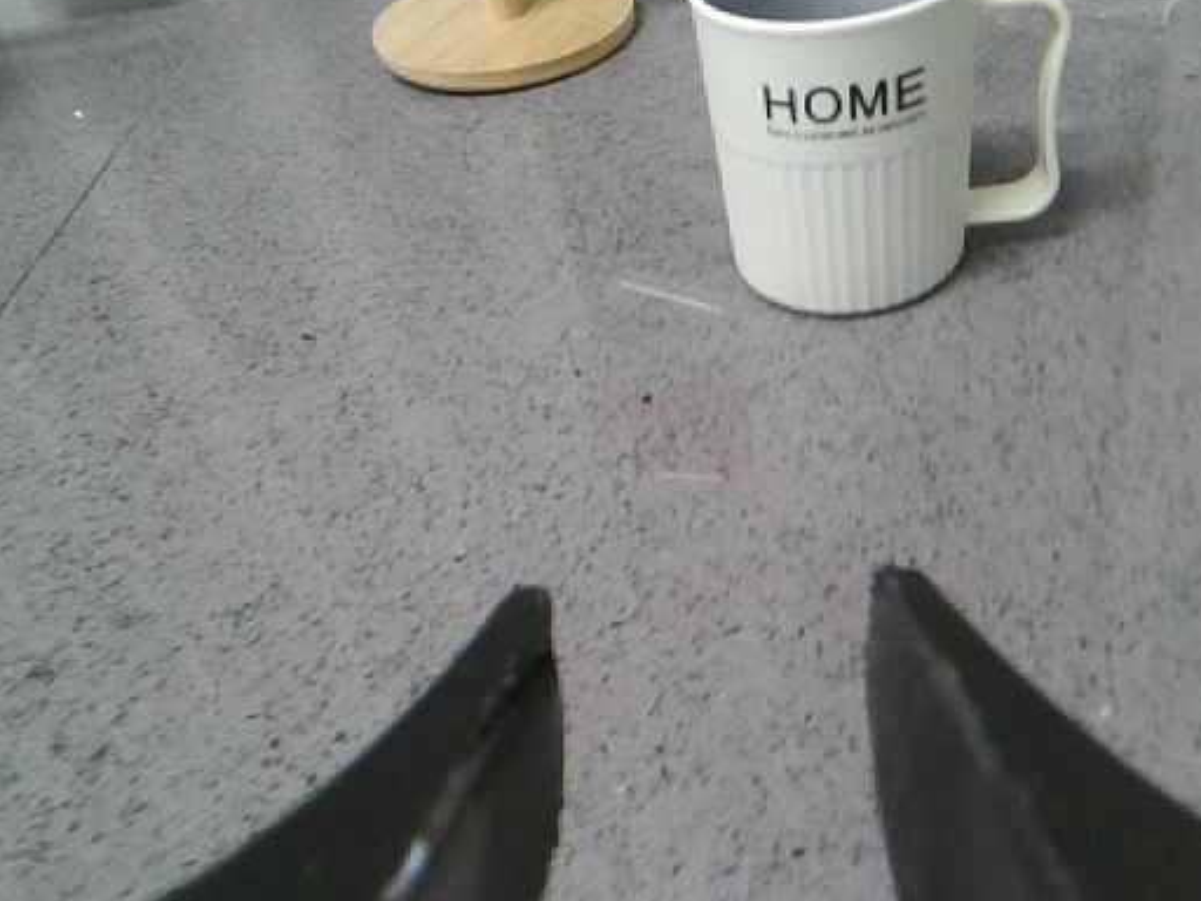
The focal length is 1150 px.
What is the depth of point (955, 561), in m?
0.28
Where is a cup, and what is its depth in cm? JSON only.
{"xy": [833, 24], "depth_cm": 29.8}
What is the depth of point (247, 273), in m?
0.42
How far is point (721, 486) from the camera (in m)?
0.31
